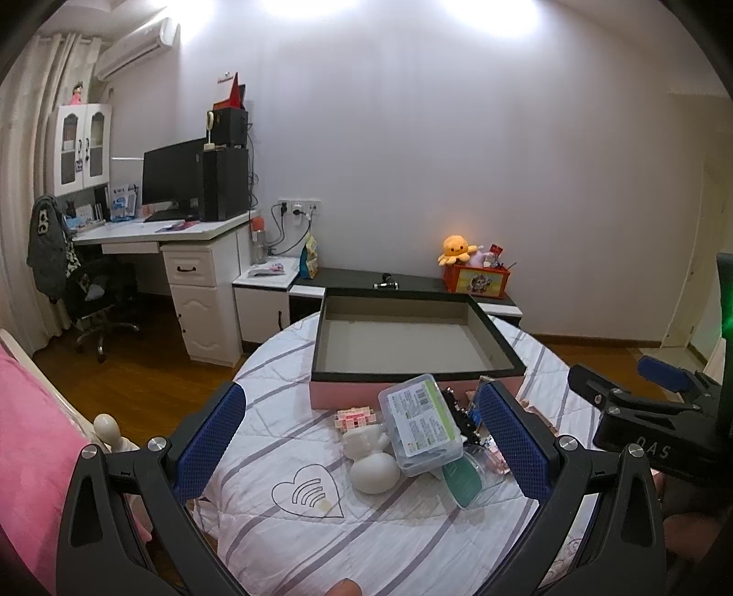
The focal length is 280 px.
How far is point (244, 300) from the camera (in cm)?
133.0
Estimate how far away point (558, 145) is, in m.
1.17
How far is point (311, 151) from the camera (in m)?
1.35
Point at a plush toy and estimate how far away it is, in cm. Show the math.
Location: (456, 249)
Opposite edges: (443, 245), (467, 261)
Size in the image = √((467 - 443)² + (261 - 245)²) = 29 px
True size ≈ 14.6 cm
Distance from the camera = focal length · true size / size in the image = 280 · 14.6 / 29 = 141.0 cm
